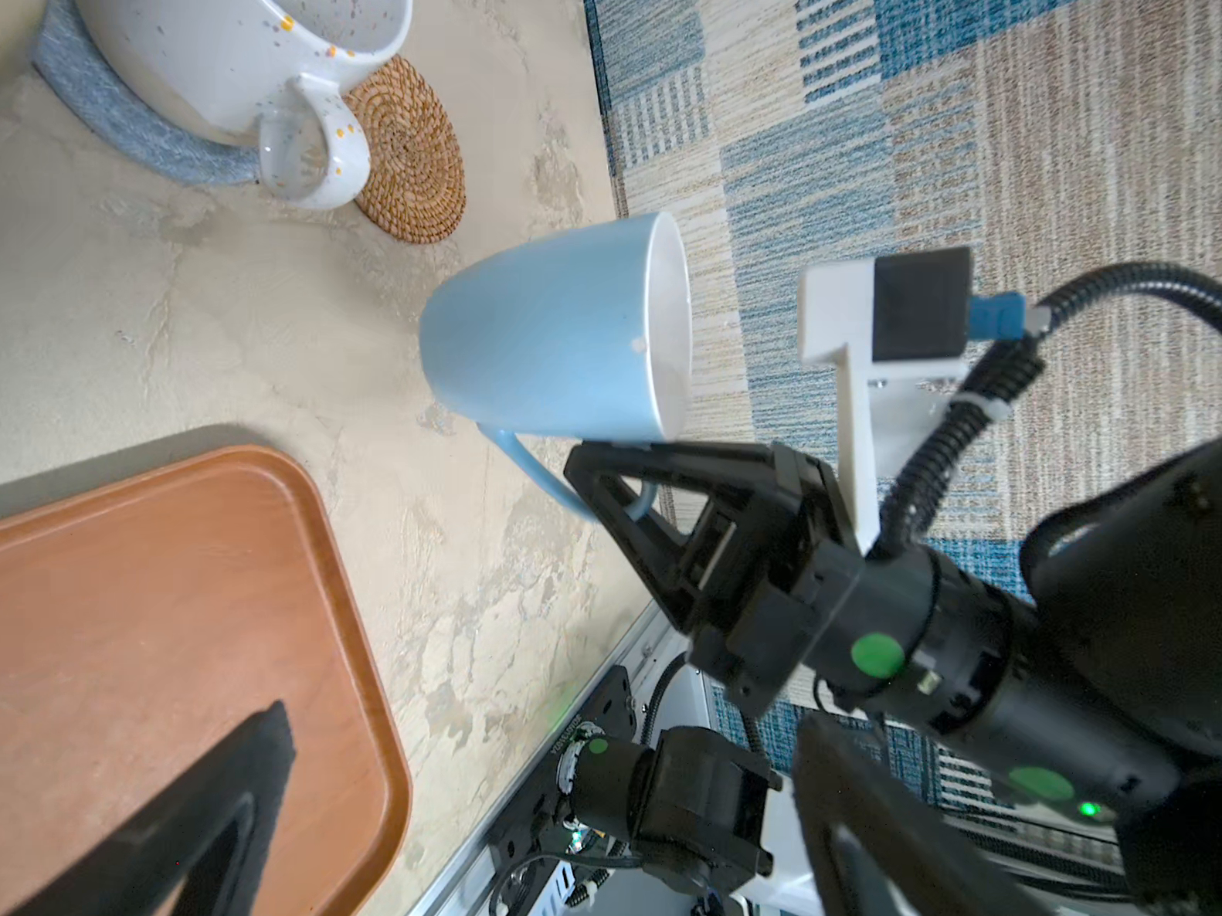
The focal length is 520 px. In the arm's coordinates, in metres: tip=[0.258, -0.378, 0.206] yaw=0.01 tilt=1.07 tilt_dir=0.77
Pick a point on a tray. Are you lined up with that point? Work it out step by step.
Tray: pixel (61, 648)
Where the gripper would land if lowered vertically: (151, 644)
Gap right in the picture: about -0.027 m
Gap up in the picture: about 0.001 m
Picture right, in the arm's axes = (cos(yaw), sin(yaw)) = (cos(0.01), sin(0.01)) = (1.000, 0.010)
Picture up, in the arm's axes = (-sin(yaw), cos(yaw)) = (-0.010, 1.000)
Move = gap right * picture right + gap up * picture up = -0.027 * (1.000, 0.010) + 0.001 * (-0.010, 1.000) = (-0.027, 0.001) m
Target = tip + move = (0.258, -0.378) + (-0.027, 0.001) = (0.231, -0.377) m
Distance to move = sqrt((-0.027)^2 + 0.001^2) = 0.027 m
Lined up (within 0.02 m)? 0.027 >= 0.02, so no
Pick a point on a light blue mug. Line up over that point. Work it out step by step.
Light blue mug: pixel (555, 333)
Where the gripper would land if lowered vertically: (151, 644)
Gap right in the picture: about 0.064 m
Gap up in the picture: about 0.104 m
Picture right, in the arm's axes = (cos(yaw), sin(yaw)) = (cos(0.01), sin(0.01)) = (1.000, 0.010)
Picture up, in the arm's axes = (-sin(yaw), cos(yaw)) = (-0.010, 1.000)
Move = gap right * picture right + gap up * picture up = 0.064 * (1.000, 0.010) + 0.104 * (-0.010, 1.000) = (0.063, 0.105) m
Target = tip + move = (0.258, -0.378) + (0.063, 0.105) = (0.321, -0.273) m
Distance to move = sqrt(0.063^2 + 0.105^2) = 0.122 m
Lined up already (within 0.02 m)? 0.122 >= 0.02, so no
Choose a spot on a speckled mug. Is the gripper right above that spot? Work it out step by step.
Speckled mug: pixel (246, 69)
Where the gripper would land if lowered vertically: (151, 644)
Gap right in the picture: about -0.019 m (measured in the arm's xy plane; from this camera angle, the point appears right of the landing spot)
Gap up in the picture: about 0.183 m
Picture right, in the arm's axes = (cos(yaw), sin(yaw)) = (cos(0.01), sin(0.01)) = (1.000, 0.010)
Picture up, in the arm's axes = (-sin(yaw), cos(yaw)) = (-0.010, 1.000)
Move = gap right * picture right + gap up * picture up = -0.019 * (1.000, 0.010) + 0.183 * (-0.010, 1.000) = (-0.021, 0.183) m
Target = tip + move = (0.258, -0.378) + (-0.021, 0.183) = (0.237, -0.195) m
Distance to move = sqrt((-0.021)^2 + 0.183^2) = 0.184 m
Lined up (within 0.02 m)? 0.184 >= 0.02, so no
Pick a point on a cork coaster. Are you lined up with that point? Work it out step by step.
Cork coaster: pixel (411, 198)
Where the gripper would land if lowered vertically: (151, 644)
Gap right in the picture: about 0.104 m
Gap up in the picture: about 0.234 m
Picture right, in the arm's axes = (cos(yaw), sin(yaw)) = (cos(0.01), sin(0.01)) = (1.000, 0.010)
Picture up, in the arm's axes = (-sin(yaw), cos(yaw)) = (-0.010, 1.000)
Move = gap right * picture right + gap up * picture up = 0.104 * (1.000, 0.010) + 0.234 * (-0.010, 1.000) = (0.102, 0.235) m
Target = tip + move = (0.258, -0.378) + (0.102, 0.235) = (0.360, -0.143) m
Distance to move = sqrt(0.102^2 + 0.235^2) = 0.256 m
Lined up (within 0.02 m)? 0.256 >= 0.02, so no
